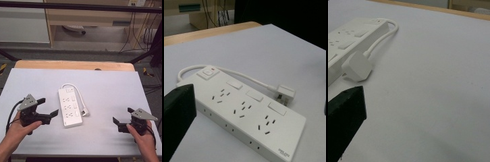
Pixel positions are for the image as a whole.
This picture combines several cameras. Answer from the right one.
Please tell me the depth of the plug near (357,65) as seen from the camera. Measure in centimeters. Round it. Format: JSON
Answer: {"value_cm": 20}
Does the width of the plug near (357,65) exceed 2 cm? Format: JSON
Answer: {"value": true}
